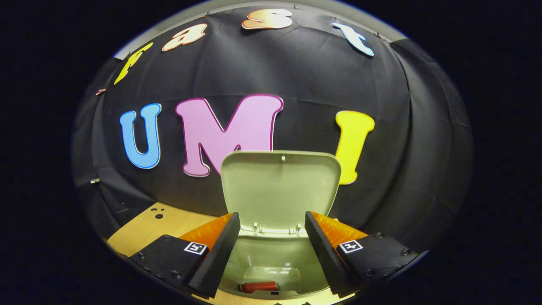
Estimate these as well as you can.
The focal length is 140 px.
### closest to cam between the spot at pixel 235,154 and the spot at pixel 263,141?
Should be the spot at pixel 235,154.

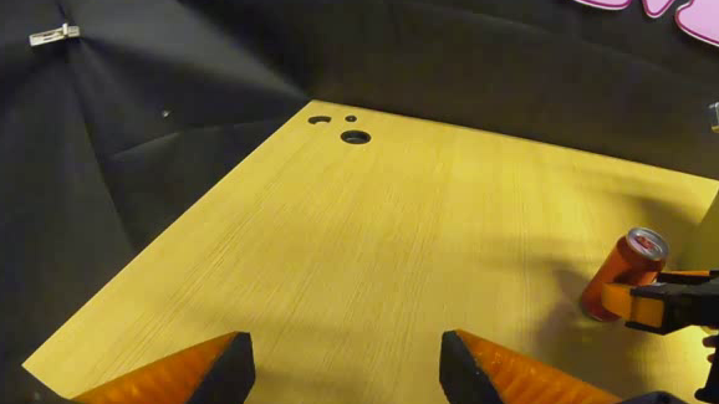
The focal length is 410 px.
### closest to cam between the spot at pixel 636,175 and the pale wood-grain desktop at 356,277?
Should be the pale wood-grain desktop at 356,277.

